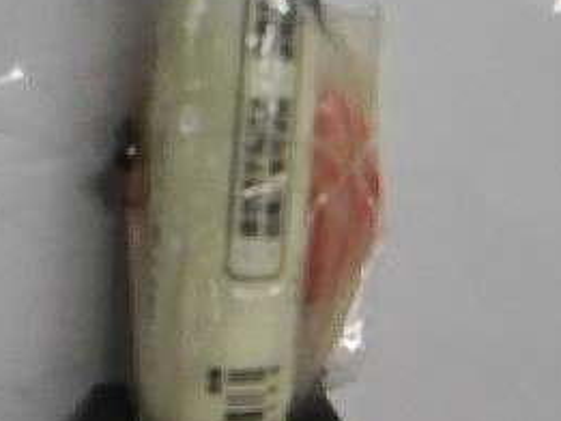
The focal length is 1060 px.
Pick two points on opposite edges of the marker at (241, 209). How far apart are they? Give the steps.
Actual size ≈ 1.6 cm
Endpoints: (132, 202), (306, 214)
Apparent size = √((306 - 132)² + (214 - 202)²) = 174 px
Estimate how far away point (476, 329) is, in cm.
12.6
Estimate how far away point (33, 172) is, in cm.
10.8
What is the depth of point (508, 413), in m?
0.13
